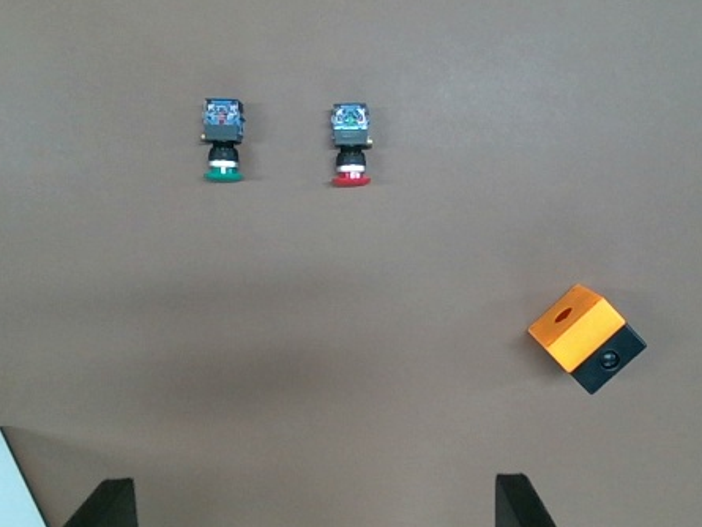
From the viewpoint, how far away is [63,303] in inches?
25.82

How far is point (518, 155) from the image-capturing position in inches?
24.38

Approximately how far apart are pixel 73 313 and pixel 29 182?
5.70 inches

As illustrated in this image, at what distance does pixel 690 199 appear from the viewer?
2.033ft

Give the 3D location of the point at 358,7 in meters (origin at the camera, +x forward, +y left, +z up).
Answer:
(0.603, -0.008, 0.254)

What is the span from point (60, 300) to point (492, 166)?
18.82 inches

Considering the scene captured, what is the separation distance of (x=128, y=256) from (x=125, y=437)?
0.20 meters

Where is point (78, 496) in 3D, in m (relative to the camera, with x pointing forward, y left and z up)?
(0.687, 0.308, -0.263)

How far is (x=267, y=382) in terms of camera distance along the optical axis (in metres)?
0.66

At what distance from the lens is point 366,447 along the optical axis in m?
0.67

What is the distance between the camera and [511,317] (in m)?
0.64

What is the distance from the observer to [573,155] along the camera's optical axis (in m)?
0.62

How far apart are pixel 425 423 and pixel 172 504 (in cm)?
29.9

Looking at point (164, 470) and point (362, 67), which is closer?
point (362, 67)

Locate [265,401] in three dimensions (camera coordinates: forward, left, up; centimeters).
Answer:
(66.5, 9.2, -15.0)

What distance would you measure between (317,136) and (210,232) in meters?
0.15

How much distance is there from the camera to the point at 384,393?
2.167ft

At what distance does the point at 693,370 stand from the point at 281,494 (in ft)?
1.54

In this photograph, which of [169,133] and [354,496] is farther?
[354,496]

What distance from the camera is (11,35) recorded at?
2.024 ft

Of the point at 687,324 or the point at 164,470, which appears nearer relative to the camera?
the point at 687,324
